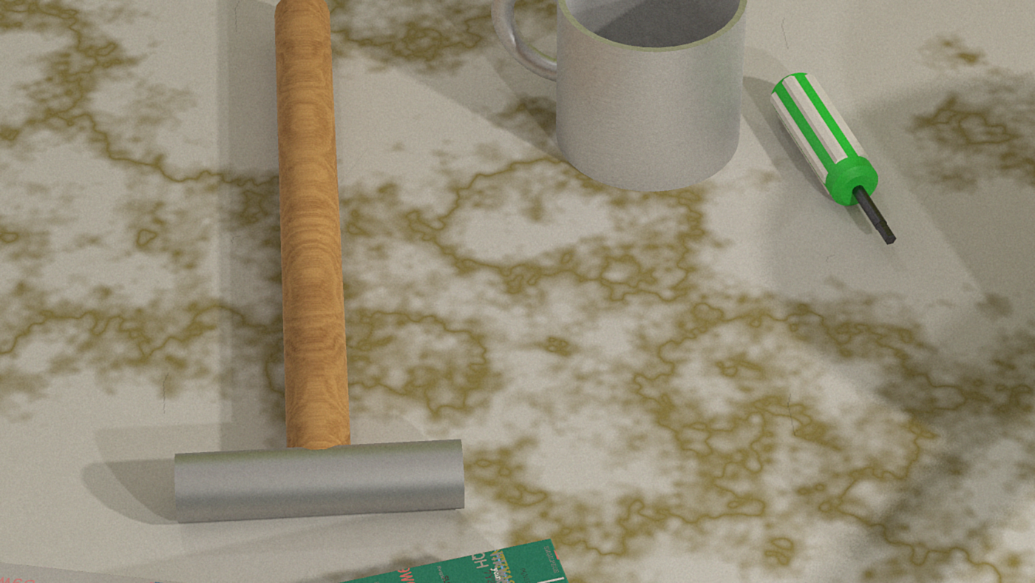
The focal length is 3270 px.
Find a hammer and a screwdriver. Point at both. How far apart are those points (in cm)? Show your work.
Hammer: pixel (314, 338), depth ≈ 130.2 cm
Screwdriver: pixel (829, 145), depth ≈ 139.7 cm
Difference in the image plane ≈ 22.9 cm
Depth difference = 139.7 - 130.2 = 9.5 cm
Straight-line distance = √(difference in the image plane² + depth difference²) = √(22.9² + 9.5²) = 24.8 cm
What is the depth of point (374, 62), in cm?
147.7
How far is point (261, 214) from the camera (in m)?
1.398
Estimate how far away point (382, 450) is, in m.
1.253
